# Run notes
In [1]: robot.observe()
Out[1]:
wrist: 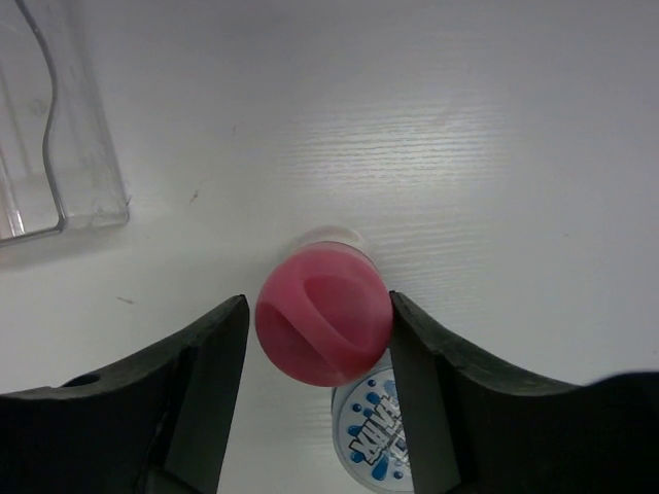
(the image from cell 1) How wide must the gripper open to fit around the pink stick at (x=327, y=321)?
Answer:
around 1.7in
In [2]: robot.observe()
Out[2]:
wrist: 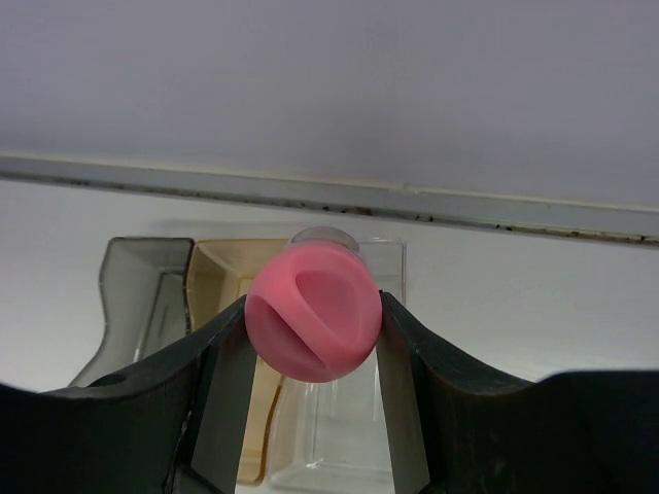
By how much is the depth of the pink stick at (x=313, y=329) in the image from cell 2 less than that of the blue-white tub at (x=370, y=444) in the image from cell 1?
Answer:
2.5in
